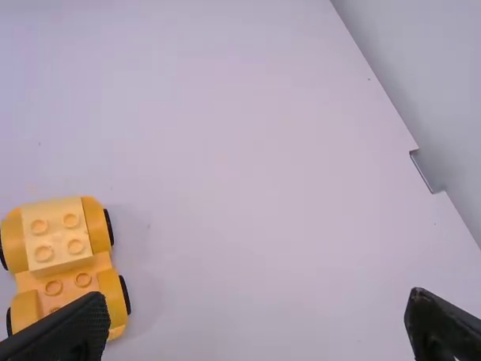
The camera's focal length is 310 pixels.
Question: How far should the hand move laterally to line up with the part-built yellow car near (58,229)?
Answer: I need to move sideways to line up with the part-built yellow car near (58,229), and the move is 11.6 centimetres to the left.

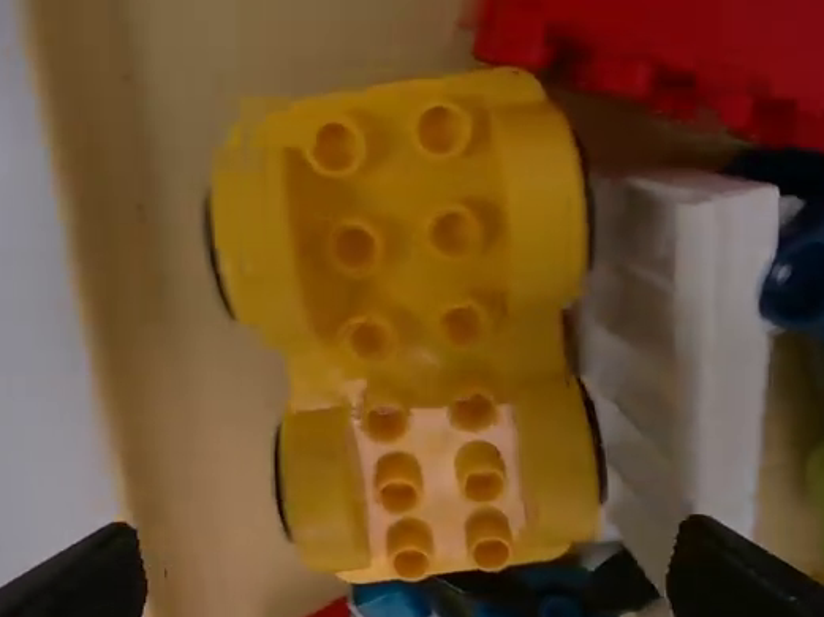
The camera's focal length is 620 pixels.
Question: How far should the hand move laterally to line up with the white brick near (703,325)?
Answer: I need to move sideways to line up with the white brick near (703,325), and the move is 4.5 centimetres to the right.

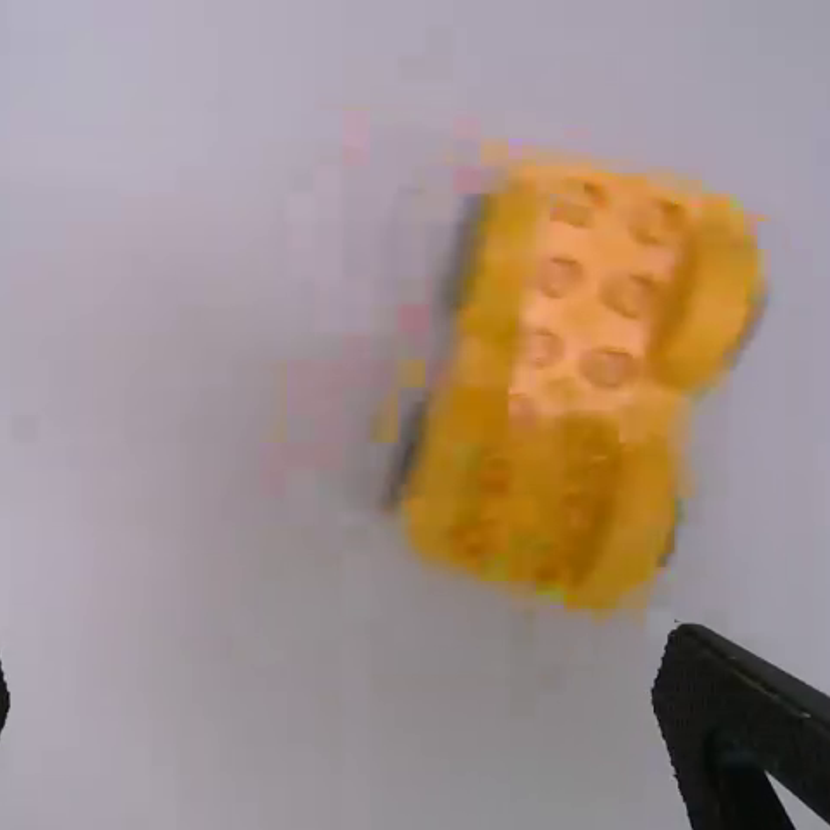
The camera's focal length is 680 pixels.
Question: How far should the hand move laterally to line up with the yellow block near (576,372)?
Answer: I need to move sideways to line up with the yellow block near (576,372), and the move is 4.6 centimetres to the right.

